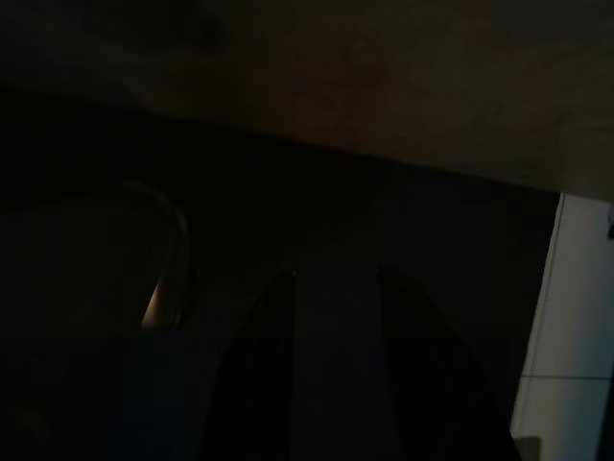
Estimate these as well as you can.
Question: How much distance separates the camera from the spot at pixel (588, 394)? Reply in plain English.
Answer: That's 81.7 centimeters.

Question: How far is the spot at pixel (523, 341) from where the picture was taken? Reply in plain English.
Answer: It's roughly 76.9 centimeters from the lens.

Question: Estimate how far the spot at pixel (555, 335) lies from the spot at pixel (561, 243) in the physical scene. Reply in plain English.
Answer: I get 18.8 centimeters.

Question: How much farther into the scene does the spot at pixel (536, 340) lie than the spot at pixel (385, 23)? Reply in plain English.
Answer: My estimate is 55.2 centimeters.

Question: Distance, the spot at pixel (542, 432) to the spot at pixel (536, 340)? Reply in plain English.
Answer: Around 19.7 centimeters, point to point.

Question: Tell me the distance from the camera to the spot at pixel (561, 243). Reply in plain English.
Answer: Maybe 77.6 centimeters.

